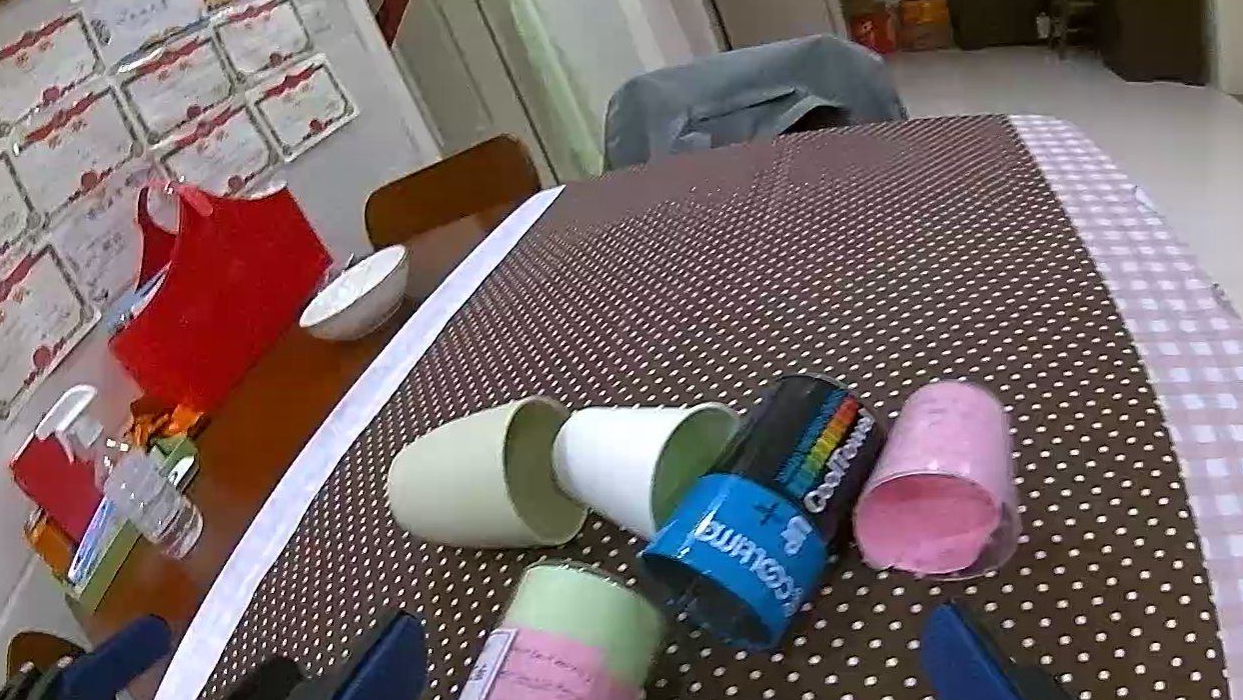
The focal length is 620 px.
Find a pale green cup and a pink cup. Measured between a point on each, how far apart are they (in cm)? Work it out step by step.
Pale green cup: at (476, 483), depth ≈ 29.1 cm
Pink cup: at (936, 510), depth ≈ 22.5 cm
Difference in the image plane ≈ 20.0 cm
Depth difference = 29.1 - 22.5 = 6.6 cm
Distance = √(difference in the image plane² + depth difference²) = √(20.0² + 6.6²) = 21.1 cm
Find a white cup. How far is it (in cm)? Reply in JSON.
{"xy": [631, 461], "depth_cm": 27.0}
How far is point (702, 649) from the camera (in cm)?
26.1
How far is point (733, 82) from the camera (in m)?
0.888
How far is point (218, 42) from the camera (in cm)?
82.6
